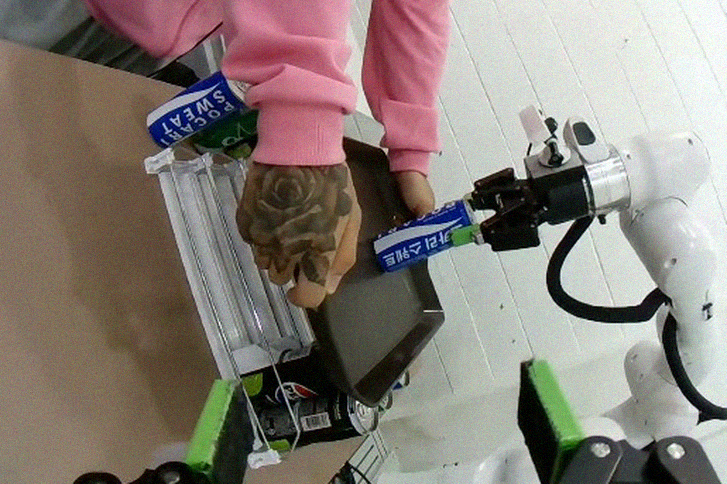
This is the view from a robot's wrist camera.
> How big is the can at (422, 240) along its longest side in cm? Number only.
13.2
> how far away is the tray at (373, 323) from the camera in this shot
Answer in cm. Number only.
63.3
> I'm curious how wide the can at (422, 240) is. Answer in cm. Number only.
5.0
